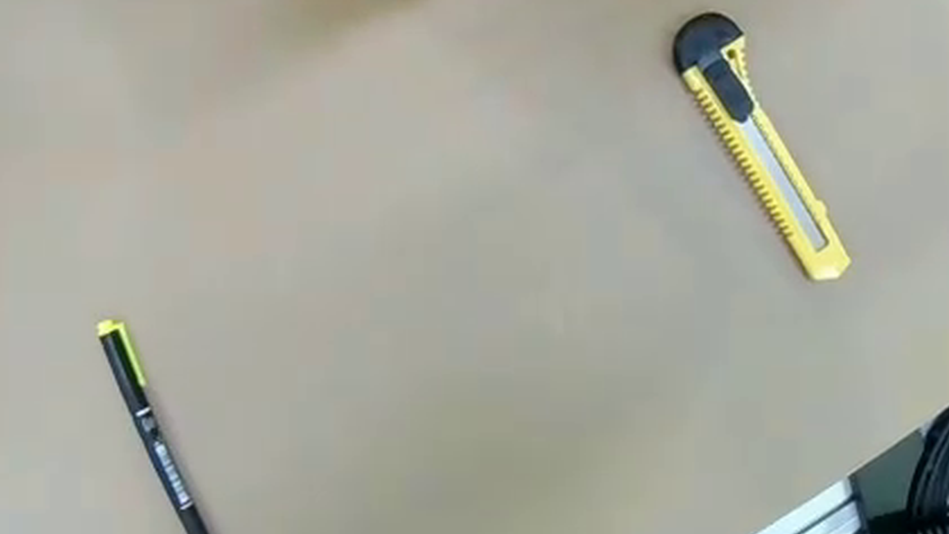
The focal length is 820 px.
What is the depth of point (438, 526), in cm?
39.4
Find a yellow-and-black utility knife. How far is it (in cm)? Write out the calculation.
Position in the image: (763, 176)
Edges: (692, 17), (819, 281)
Size in pixels = √((819 − 692)² + (281 − 17)²) = 293 px
Real size ≈ 14.4 cm
Depth = focal length × real size ÷ size in pixels = 820 × 14.4 ÷ 293 = 40.3 cm
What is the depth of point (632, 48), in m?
0.376
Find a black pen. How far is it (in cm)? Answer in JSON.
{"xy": [158, 442], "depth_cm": 36.4}
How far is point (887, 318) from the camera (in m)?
0.413
